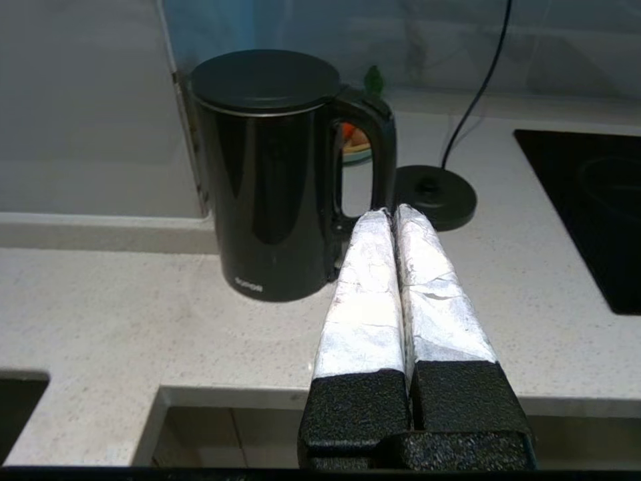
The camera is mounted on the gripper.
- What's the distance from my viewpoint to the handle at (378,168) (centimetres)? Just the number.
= 38.0
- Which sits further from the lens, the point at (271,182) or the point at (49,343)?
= point at (49,343)
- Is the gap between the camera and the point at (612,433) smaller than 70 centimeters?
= Yep.
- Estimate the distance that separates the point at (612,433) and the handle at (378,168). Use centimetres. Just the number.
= 38.7
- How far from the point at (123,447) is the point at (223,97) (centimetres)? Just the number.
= 30.3
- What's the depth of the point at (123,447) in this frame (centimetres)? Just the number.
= 37.5
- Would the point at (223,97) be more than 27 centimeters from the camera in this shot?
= Yep.
